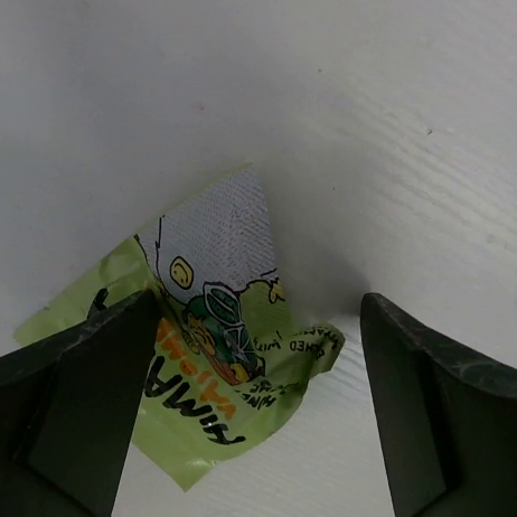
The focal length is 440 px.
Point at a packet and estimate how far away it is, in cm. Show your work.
Pixel: (232, 368)
Edges: (123, 241), (277, 429)
Apparent size = sqrt((277 - 123)**2 + (429 - 241)**2) = 243 px
Actual size ~ 8.2 cm
Depth = focal length * actual size / apparent size = 440 * 8.2 / 243 = 14.8 cm
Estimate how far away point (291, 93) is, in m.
0.131
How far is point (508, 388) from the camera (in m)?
0.068
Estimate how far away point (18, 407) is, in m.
0.072
